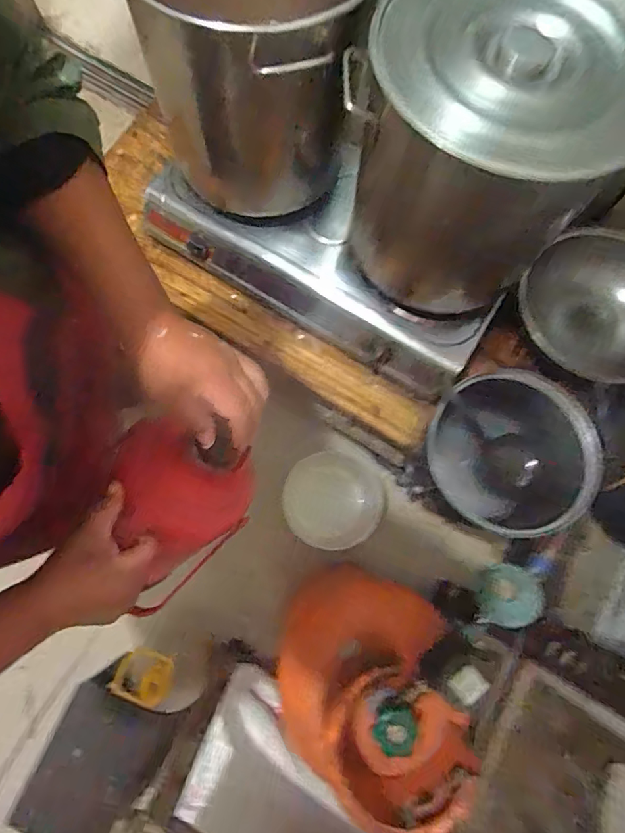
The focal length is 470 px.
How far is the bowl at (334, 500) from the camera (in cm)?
121.4
